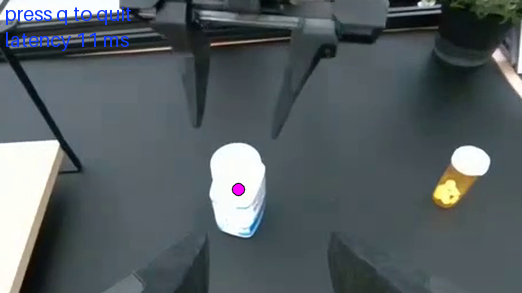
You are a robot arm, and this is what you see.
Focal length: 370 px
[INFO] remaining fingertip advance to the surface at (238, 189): 18.3 centimeters.
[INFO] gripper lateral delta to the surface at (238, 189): Left by 0.7 centimeters.
